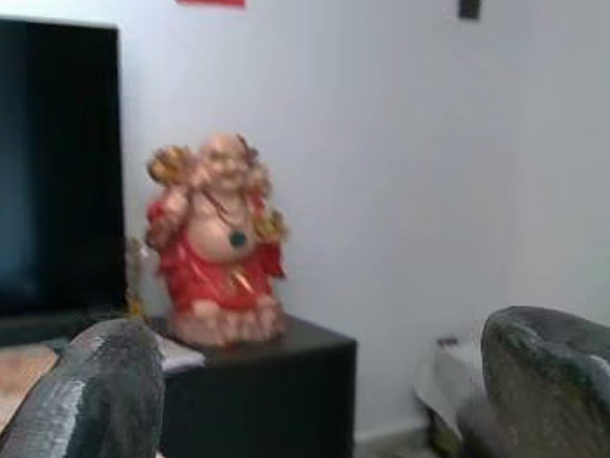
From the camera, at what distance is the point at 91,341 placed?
0.084 meters

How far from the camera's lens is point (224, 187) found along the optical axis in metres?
1.557

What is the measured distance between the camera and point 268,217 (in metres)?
1.601

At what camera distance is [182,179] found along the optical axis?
1.522 meters

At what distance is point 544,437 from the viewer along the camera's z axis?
0.082 meters

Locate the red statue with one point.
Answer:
(215,238)

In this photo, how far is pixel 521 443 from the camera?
3.54 inches

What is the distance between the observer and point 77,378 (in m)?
0.074

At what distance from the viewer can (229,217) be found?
5.037ft
